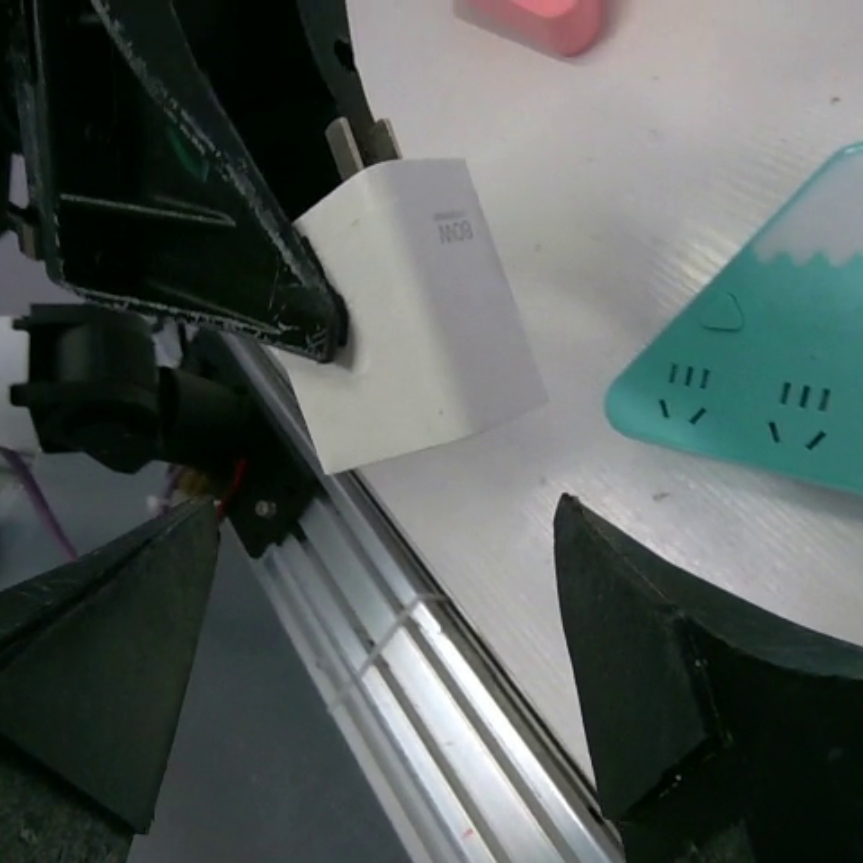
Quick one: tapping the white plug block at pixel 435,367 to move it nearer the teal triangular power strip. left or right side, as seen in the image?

left

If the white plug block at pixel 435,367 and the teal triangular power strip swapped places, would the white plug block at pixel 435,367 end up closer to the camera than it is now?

no

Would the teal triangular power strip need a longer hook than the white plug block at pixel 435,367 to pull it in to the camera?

yes

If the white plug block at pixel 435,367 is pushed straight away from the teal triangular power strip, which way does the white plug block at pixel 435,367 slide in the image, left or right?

left

